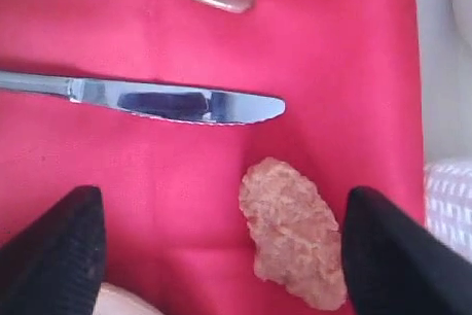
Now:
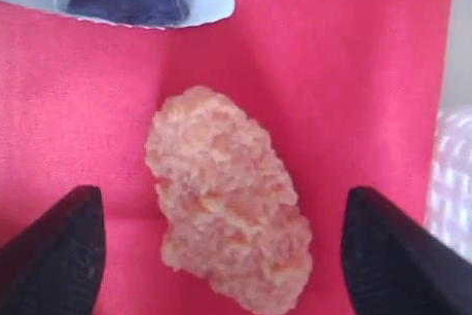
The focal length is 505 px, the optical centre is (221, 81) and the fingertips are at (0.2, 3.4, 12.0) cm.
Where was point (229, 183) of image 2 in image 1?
[294, 216]
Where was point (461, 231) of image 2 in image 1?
[444, 236]
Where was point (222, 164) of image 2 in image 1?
[288, 204]
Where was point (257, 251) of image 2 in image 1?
[316, 259]
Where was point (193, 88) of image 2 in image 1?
[266, 158]
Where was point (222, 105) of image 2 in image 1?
[284, 168]
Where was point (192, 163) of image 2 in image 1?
[270, 205]
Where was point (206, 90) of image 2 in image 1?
[273, 159]
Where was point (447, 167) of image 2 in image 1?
[432, 198]
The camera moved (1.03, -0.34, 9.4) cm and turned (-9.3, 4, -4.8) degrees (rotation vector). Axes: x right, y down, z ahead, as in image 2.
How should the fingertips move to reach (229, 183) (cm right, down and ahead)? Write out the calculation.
Match in image 1: (294, 216)
Lens distortion: small
Corrected for the turn = (294, 216) rotated by (9.3, -4, 4.8) degrees = (249, 134)
Disparity in y = 134 - 183 = -49 px
Pixels from centre = 134 - 81 = 53 px
Depth = (focal length · move down - pixels from centre · move ahead) / disparity = (505 · (-0.34) - 53 · 9.4) / (-49) = (-171.7 - 498.2) / (-49) = -669.9 / (-49) = 13.7 cm
Right of the camera = (x - centre x) · depth / focal length = (229 - 221) · 13.7 / 505 = 0.2 cm
Down from the camera = (y - centre y) · depth / focal length = (183 - 81) · 13.7 / 505 = 2.8 cm
From the fingertips = (right, down, depth) - fingertips = (0.2, 2.8, 13.7) - (0.2, 3.4, 12.0) = (0.0, -0.6, 1.7) cm
Is that point where the fingertips would close? no
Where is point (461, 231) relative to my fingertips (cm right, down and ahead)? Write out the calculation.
Match in image 1: (444, 236)
Lens distortion: small
Corrected for the turn = (444, 236) rotated by (9.3, -4, 4.8) degrees = (386, 162)
Disparity in x = 386 - 461 = -75 px
Pixels from centre = 386 - 221 = 165 px
Depth = (focal length · move right - pixels from centre · move ahead) / disparity = (505 · 1.03 - 165 · 9.4) / (-75) = (520.15 - 1551) / (-75) = -1030.85 / (-75) = 13.7 cm
Right of the camera = (x - centre x) · depth / focal length = (461 - 221) · 13.7 / 505 = 6.5 cm
Down from the camera = (y - centre y) · depth / focal length = (231 - 81) · 13.7 / 505 = 4.1 cm
From the fingertips = (right, down, depth) - fingertips = (6.5, 4.1, 13.7) - (0.2, 3.4, 12.0) = (6.3, 0.7, 1.7) cm
Is that point where the fingertips would close? no
